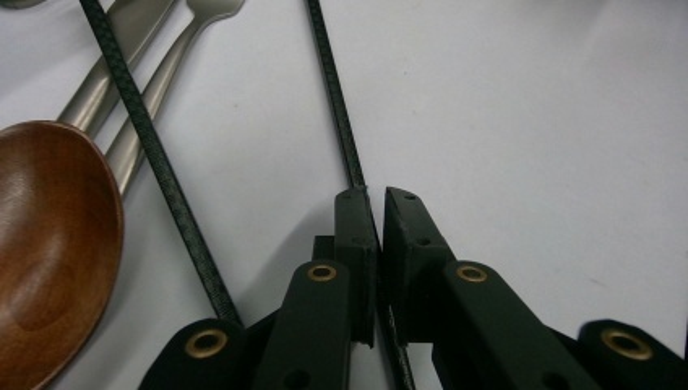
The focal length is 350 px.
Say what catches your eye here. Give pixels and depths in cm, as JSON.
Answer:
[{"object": "black chopstick", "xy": [338, 114], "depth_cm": 13.6}, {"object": "wooden spoon", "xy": [49, 244], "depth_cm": 8.6}, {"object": "metal fork", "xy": [163, 90], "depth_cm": 12.8}]

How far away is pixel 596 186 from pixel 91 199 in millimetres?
174

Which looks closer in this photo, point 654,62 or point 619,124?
point 619,124

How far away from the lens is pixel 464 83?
156 millimetres

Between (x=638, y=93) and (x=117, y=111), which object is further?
(x=638, y=93)

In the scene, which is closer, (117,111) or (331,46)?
(117,111)

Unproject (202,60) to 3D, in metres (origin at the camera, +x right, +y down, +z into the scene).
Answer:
(-0.056, -0.053, 0.139)

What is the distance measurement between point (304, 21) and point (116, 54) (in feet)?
0.253

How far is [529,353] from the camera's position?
0.156 ft

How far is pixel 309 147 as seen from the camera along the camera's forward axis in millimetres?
128

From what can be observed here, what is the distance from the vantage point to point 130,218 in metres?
0.106

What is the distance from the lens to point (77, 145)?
0.294ft

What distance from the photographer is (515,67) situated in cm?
16.7

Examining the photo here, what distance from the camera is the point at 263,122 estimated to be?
13.0cm

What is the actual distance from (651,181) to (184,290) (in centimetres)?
18.4

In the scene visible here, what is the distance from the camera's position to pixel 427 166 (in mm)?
132

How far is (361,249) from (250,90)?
89 millimetres

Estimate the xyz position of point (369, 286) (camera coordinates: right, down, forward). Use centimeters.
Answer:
(0.5, 2.0, 7.6)
